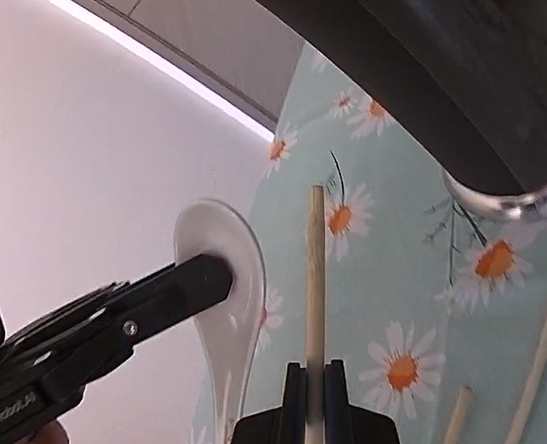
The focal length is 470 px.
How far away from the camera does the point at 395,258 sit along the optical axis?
0.277 m

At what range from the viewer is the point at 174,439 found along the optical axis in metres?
1.404

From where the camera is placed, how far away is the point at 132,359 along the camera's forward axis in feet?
4.551

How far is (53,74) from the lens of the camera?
141.5 cm

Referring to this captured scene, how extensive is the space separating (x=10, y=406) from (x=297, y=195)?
309 millimetres

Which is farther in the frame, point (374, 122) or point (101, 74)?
point (101, 74)

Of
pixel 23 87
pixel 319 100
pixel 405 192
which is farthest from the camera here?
pixel 23 87

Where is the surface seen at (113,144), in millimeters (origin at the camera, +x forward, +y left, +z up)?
(1516, 545, 271)

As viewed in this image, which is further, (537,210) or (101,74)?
(101,74)

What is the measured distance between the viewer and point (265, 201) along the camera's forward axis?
436mm

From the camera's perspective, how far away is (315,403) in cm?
11.4

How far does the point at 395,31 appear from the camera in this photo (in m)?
0.151

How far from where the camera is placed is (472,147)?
19.5 cm

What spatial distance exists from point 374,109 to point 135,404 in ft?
4.268

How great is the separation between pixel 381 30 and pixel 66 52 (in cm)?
159.8

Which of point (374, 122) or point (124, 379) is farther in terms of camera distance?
point (124, 379)

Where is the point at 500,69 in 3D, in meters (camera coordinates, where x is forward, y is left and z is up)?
(0.157, -0.085, 0.060)

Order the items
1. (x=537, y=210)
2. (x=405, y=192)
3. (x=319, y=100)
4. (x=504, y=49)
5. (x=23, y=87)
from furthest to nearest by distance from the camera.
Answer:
(x=23, y=87) > (x=319, y=100) > (x=405, y=192) > (x=537, y=210) > (x=504, y=49)

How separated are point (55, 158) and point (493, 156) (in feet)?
4.753

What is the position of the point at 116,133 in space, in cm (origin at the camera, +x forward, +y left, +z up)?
(153.1, 54.0, 31.0)

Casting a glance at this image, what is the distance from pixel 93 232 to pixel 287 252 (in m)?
1.211

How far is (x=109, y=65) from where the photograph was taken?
154.3 cm

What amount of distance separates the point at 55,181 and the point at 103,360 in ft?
4.601
